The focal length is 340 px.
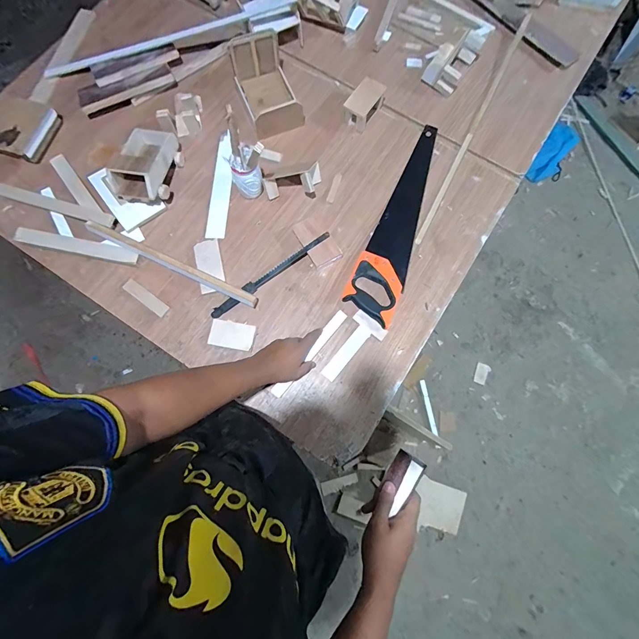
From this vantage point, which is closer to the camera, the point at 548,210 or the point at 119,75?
the point at 119,75

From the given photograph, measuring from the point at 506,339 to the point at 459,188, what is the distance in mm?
906

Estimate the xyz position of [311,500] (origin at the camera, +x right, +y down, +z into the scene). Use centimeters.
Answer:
(-1.1, 26.5, 49.2)

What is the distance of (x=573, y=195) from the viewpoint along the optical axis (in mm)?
1609

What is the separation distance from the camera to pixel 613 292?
1509mm

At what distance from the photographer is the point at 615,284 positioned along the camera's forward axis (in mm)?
1517

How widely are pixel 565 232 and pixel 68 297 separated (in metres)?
2.23

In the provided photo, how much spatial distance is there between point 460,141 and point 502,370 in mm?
989

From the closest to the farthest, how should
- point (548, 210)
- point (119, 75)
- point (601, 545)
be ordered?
1. point (119, 75)
2. point (601, 545)
3. point (548, 210)

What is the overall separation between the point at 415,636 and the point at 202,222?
5.063ft

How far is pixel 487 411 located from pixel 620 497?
0.56 meters

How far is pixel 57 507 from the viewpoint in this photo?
7.76 inches

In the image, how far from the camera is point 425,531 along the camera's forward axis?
1286 millimetres

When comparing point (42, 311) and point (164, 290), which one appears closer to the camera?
point (164, 290)

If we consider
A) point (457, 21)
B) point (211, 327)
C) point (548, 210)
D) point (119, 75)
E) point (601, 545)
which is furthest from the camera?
point (548, 210)

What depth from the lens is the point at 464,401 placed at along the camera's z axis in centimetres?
139.8

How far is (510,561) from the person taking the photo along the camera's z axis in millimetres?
1265

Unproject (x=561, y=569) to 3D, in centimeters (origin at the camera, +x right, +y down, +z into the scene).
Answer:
(91.3, 94.4, 126.9)

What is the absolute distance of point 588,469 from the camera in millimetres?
1317

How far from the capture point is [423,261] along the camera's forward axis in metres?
0.75

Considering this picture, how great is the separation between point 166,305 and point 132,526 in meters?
0.56

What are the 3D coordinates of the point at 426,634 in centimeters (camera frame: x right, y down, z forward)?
(38.0, 112.2, 119.9)

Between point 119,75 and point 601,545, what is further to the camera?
point 601,545
